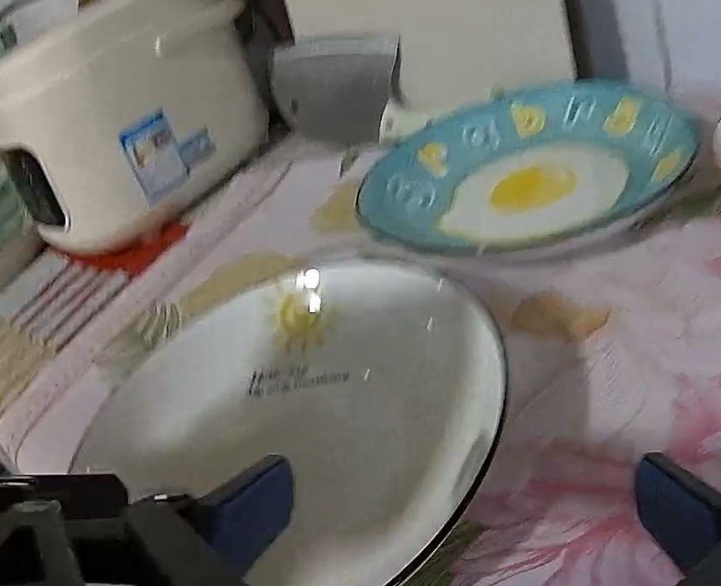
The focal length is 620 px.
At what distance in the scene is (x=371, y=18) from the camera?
1.639ft

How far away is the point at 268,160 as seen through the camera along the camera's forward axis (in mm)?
598

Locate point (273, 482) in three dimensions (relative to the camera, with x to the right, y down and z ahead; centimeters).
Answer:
(-1.9, 3.9, 12.6)

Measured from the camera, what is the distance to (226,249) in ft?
1.568

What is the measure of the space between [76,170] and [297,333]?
0.300 metres

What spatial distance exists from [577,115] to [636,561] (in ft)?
1.048

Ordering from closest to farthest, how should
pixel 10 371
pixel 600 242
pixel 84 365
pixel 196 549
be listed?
pixel 196 549, pixel 600 242, pixel 84 365, pixel 10 371

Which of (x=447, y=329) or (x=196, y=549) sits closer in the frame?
(x=196, y=549)

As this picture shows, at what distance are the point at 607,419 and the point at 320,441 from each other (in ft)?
0.420

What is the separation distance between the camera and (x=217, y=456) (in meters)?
0.299

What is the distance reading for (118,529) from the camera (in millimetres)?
87

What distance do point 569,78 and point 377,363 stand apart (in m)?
0.262

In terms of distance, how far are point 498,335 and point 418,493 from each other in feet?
0.228

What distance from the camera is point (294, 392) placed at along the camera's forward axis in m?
0.313

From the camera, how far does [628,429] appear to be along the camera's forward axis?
224 mm

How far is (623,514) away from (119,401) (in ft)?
0.802

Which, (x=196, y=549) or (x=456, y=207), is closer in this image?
(x=196, y=549)

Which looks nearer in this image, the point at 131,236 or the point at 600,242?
the point at 600,242

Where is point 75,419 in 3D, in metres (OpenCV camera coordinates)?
(-0.188, 0.079, 0.379)

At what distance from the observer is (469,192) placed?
39.9 centimetres

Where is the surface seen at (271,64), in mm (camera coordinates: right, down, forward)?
(-93, -224, 595)

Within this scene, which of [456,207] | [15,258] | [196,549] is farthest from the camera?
[15,258]

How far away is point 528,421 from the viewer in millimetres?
249
